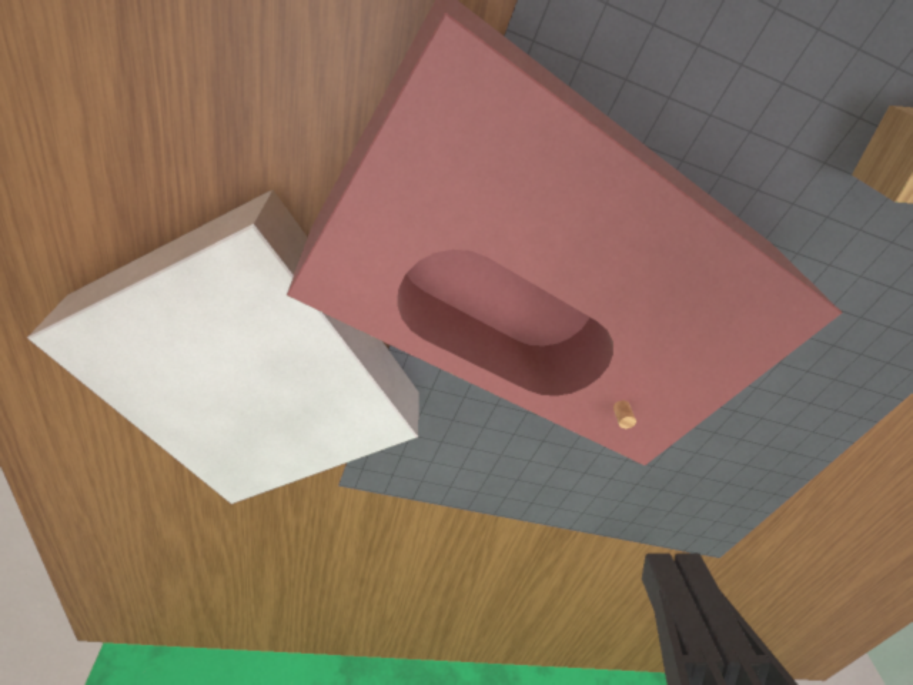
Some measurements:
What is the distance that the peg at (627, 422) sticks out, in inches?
approx. 0.4 inches
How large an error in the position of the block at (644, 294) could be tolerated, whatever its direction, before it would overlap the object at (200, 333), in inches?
approx. 0.2 inches
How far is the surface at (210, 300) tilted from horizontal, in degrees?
approx. 0 degrees
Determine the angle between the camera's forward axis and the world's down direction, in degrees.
approx. 38 degrees
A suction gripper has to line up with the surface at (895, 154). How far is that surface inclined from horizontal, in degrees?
approx. 90 degrees
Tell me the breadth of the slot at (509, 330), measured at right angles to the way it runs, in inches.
approx. 1.6 inches
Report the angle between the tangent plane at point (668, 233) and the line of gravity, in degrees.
approx. 90 degrees
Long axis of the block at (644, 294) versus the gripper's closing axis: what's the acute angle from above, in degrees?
approx. 34 degrees
